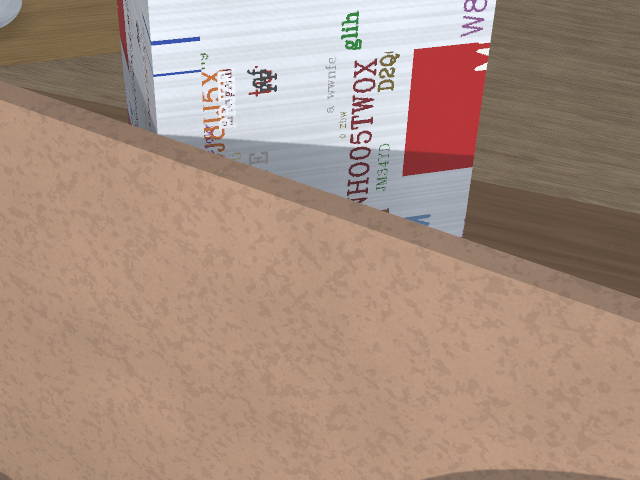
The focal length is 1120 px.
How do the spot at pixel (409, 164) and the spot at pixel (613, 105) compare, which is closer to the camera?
The spot at pixel (409, 164)
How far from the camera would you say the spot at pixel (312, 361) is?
234 millimeters
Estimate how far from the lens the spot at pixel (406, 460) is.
237 millimeters
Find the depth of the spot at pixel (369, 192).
251 millimeters
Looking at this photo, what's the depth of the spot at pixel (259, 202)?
215 millimeters
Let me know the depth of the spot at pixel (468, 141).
250 millimeters
